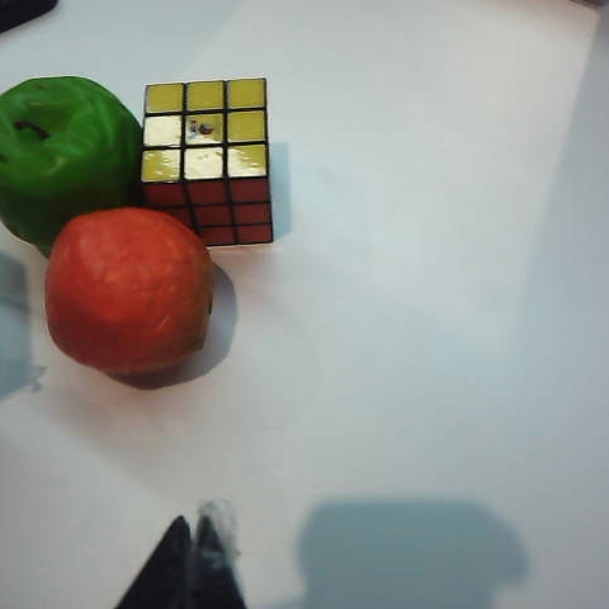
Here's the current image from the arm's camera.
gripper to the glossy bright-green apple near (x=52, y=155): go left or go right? left
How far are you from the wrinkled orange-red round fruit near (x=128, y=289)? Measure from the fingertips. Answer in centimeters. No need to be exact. 13
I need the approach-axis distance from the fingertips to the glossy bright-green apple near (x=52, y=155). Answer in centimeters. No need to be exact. 18
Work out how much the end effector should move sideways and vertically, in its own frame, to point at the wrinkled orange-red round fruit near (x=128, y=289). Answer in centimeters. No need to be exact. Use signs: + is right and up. [-4, -3]
